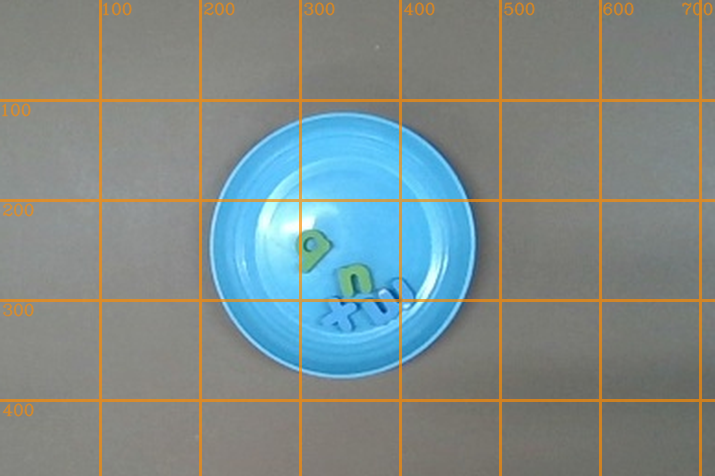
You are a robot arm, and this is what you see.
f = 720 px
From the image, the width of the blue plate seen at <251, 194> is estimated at 8 in.
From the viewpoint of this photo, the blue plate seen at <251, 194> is 22 in away.
